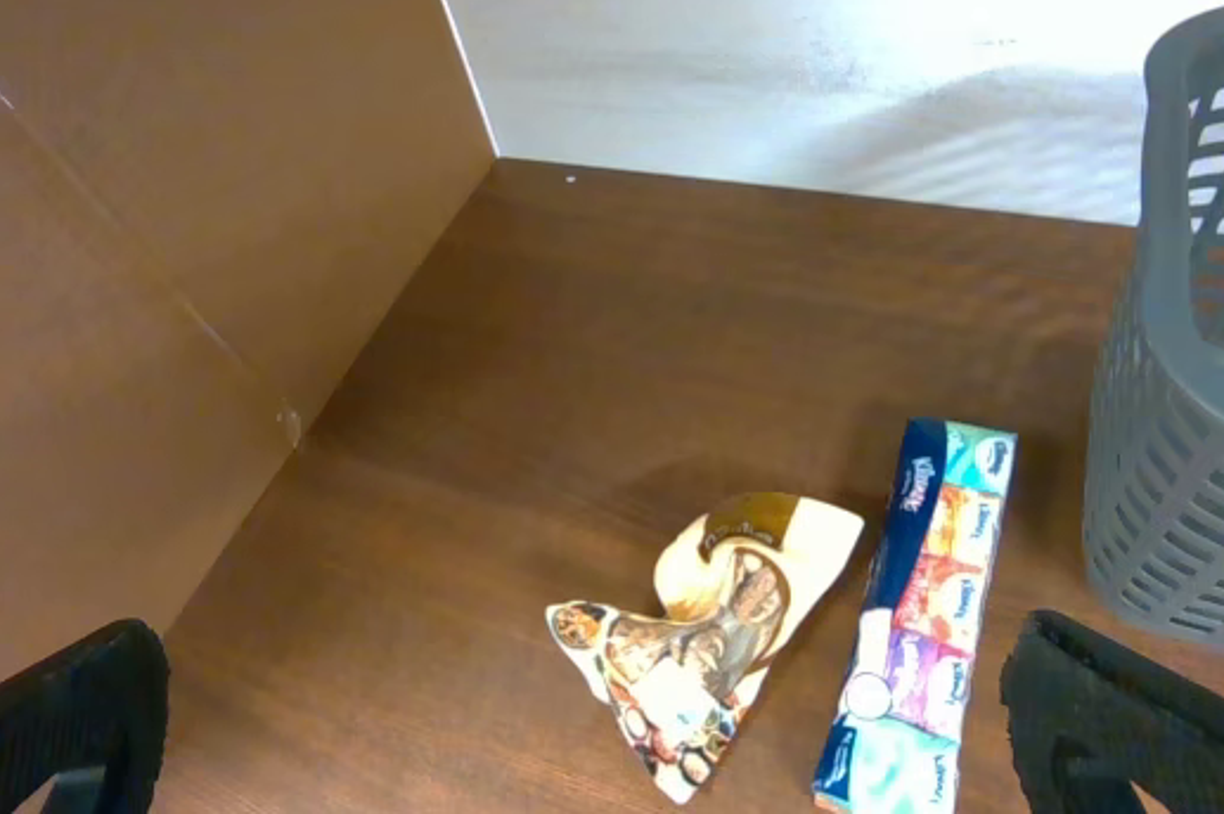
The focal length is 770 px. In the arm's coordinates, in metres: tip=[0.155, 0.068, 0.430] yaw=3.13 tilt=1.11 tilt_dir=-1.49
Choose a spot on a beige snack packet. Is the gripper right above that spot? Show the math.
Beige snack packet: at (749, 566)
Spot straight below the gripper: below the picture
Offset right in the picture ≈ 0.019 m
Offset up in the picture ≈ 0.187 m
Picture right, in the arm's axes = (cos(yaw), sin(yaw)) = (cos(3.13), sin(3.13)) = (-1.000, 0.012)
Picture up, in the arm's axes = (-sin(yaw), cos(yaw)) = (-0.012, -1.000)
Move = offset right · picture right + offset up · picture up = 0.019 · (-1.000, 0.012) + 0.187 · (-0.012, -1.000) = (-0.021, -0.187) m
New position = tip + move = (0.155, 0.068) + (-0.021, -0.187) = (0.134, -0.119) m
Distance to move = √((-0.021)² + (-0.187)²) = 0.188 m
Lined up (within 0.02 m)? 0.188 ≥ 0.02, so no
